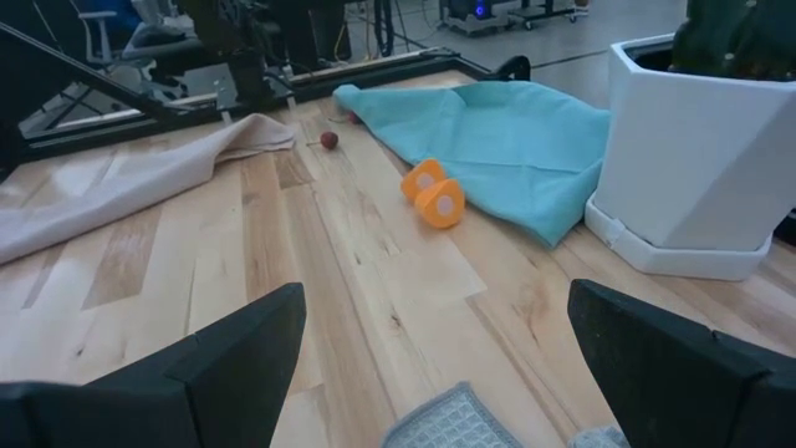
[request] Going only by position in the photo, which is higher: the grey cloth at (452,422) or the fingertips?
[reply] The fingertips.
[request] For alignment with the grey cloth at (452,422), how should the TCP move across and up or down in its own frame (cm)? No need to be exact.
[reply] Right 2 centimetres and down 11 centimetres.
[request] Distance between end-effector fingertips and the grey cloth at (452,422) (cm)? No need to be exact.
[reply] Approximately 13 centimetres.
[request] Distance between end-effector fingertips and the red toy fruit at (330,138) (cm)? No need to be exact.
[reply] Approximately 44 centimetres.
